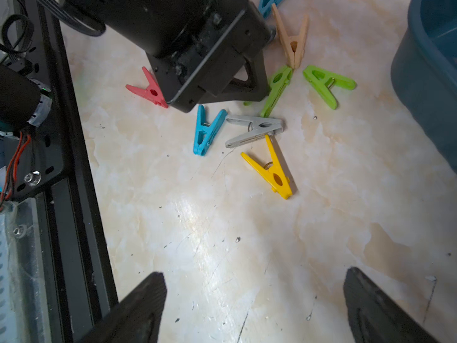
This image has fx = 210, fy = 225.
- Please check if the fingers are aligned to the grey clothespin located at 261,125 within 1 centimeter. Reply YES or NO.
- NO
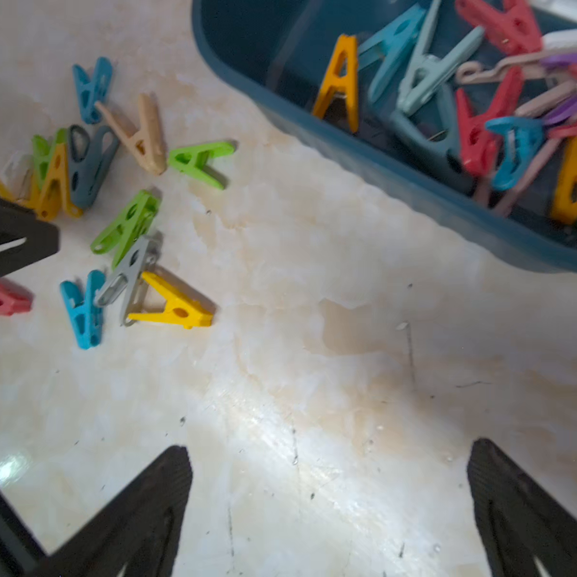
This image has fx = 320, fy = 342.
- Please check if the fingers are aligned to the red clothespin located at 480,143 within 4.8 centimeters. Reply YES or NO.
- NO
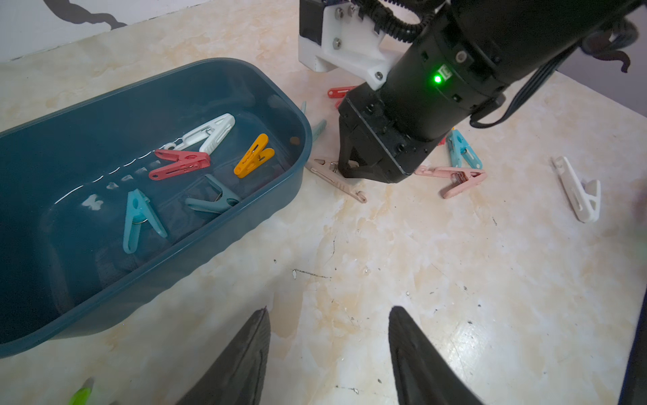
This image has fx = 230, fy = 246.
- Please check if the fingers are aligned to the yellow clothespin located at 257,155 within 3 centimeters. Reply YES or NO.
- NO
